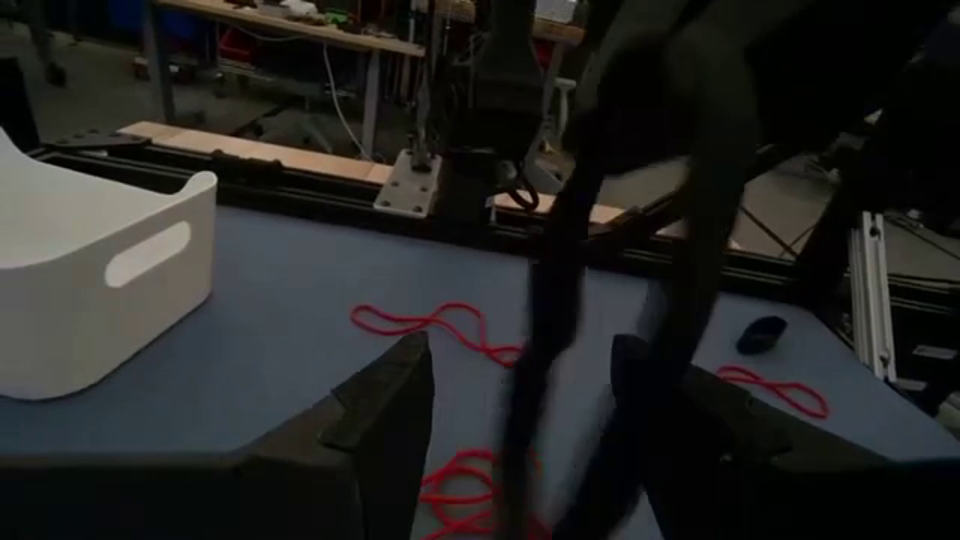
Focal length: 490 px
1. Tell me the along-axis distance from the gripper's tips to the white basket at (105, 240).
11.6 cm
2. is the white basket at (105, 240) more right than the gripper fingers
No
